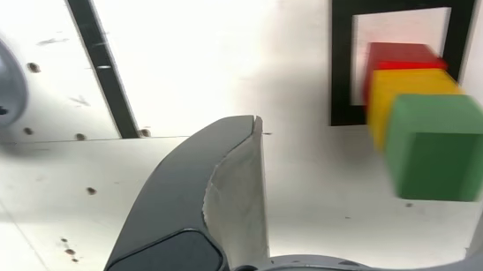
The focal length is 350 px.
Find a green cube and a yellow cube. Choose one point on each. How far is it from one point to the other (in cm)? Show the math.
Green cube: pixel (443, 141), depth ≈ 15.6 cm
Yellow cube: pixel (388, 84), depth ≈ 20.0 cm
Offset across the image ≈ 3.6 cm
Depth offset = 20.0 - 15.6 = 4.4 cm
Straight-line distance = √(offset across the image² + depth offset²) = √(3.6² + 4.4²) = 5.7 cm
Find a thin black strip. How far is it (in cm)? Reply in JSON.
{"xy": [82, 11], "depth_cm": 25.5}
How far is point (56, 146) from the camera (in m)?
0.331
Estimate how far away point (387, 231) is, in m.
0.352
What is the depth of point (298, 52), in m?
0.258
